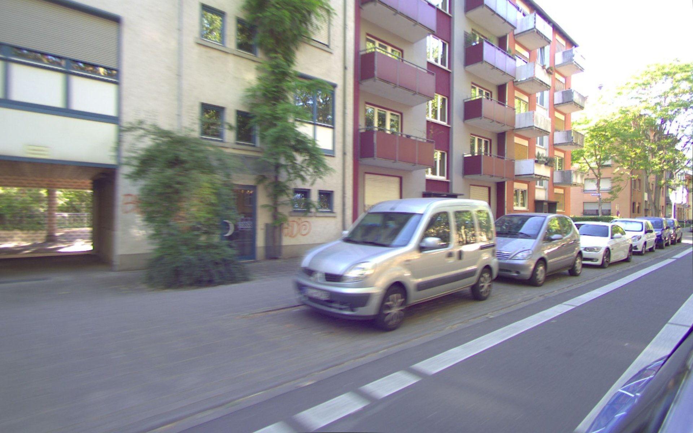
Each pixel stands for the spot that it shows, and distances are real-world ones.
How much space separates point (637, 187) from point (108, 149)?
176ft

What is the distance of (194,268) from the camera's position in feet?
22.2

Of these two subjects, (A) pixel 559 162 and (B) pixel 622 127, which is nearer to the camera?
(A) pixel 559 162

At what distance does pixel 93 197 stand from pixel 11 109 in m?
4.98

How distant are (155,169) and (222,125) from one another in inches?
75.7

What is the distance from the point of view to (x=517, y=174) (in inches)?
846

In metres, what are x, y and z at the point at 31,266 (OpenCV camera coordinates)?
(-7.66, 1.29, 8.84)

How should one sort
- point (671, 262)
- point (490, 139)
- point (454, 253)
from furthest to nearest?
point (490, 139), point (671, 262), point (454, 253)

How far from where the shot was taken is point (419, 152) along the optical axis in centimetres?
1470

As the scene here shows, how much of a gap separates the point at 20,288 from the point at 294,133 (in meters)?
6.90

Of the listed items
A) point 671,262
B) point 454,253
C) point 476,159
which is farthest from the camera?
point 476,159

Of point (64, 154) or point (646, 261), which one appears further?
point (646, 261)

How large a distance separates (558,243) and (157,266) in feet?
28.5

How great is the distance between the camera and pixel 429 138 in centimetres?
1524

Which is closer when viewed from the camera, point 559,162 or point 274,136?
point 274,136

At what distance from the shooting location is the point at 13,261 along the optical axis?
977 centimetres

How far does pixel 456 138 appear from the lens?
18.4m

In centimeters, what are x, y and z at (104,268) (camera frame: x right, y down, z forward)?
(-569, 130, 860)

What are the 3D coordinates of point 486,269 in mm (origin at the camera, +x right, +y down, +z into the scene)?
(2593, 987, 6413)

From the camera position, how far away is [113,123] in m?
8.43

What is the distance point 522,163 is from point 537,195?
160 inches

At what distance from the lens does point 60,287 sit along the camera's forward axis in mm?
6544

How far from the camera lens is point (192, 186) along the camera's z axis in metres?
6.80
